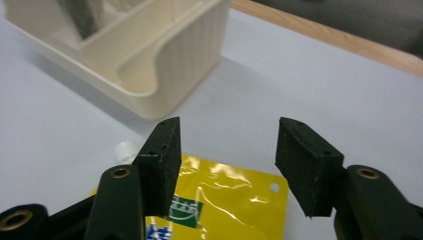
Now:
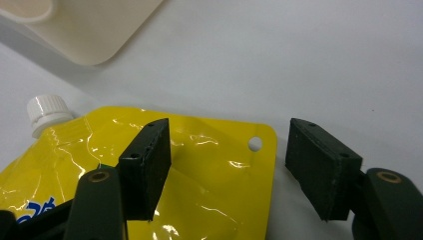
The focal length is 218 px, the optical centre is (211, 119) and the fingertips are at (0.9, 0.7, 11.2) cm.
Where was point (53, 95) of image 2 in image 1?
[133, 141]
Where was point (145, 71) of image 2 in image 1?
[192, 125]
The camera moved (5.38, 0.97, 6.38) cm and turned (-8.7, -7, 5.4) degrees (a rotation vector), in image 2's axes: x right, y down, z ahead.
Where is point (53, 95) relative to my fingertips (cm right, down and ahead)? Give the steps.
In image 1: (133, 141)
Lens distortion: small
With the camera's turn undone = (133, 141) rotated by (8.7, 7, -5.4) degrees = (163, 113)
Disparity in x = 163 - 53 = 110 px
Pixels from centre = 163 - 211 = -48 px
Depth = (focal length * move right - pixels from centre * move ahead) / disparity = (218 * 5.38 - (-48) * 6.38) / 110 = (1172.84 - (-306.24)) / 110 = 1479.08 / 110 = 13.4 cm
Right of the camera = (x - centre x) * depth / focal length = (53 - 211) * 13.4 / 218 = -9.7 cm
Down from the camera = (y - centre y) * depth / focal length = (95 - 119) * 13.4 / 218 = -1.5 cm
From the fingertips = (right, down, depth) - fingertips = (-9.7, -1.5, 13.4) - (0.9, 0.7, 11.2) = (-10.6, -2.2, 2.2) cm
Is that point where the fingertips would close? no
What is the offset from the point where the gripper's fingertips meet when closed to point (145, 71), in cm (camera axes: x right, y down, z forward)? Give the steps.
In image 1: (192, 125)
Lens distortion: small
With the camera's turn undone = (192, 125) rotated by (8.7, 7, -5.4) degrees = (218, 92)
Disparity in x = 218 - 145 = 73 px
Pixels from centre = 218 - 211 = 7 px
Depth = (focal length * move right - pixels from centre * move ahead) / disparity = (218 * 5.38 - 7 * 6.38) / 73 = (1172.84 - 44.66) / 73 = 1128.18 / 73 = 15.5 cm
Right of the camera = (x - centre x) * depth / focal length = (145 - 211) * 15.5 / 218 = -4.7 cm
Down from the camera = (y - centre y) * depth / focal length = (71 - 119) * 15.5 / 218 = -3.4 cm
From the fingertips = (right, down, depth) - fingertips = (-4.7, -3.4, 15.5) - (0.9, 0.7, 11.2) = (-5.6, -4.1, 4.3) cm
Is that point where the fingertips would close? no
